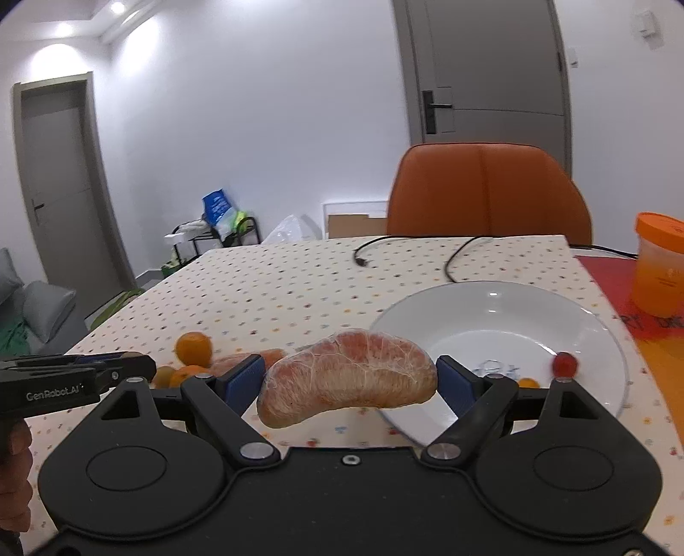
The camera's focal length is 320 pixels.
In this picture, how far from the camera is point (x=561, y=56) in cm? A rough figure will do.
105 cm
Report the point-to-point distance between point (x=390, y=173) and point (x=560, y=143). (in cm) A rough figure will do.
96 cm
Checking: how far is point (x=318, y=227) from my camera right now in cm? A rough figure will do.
188 cm
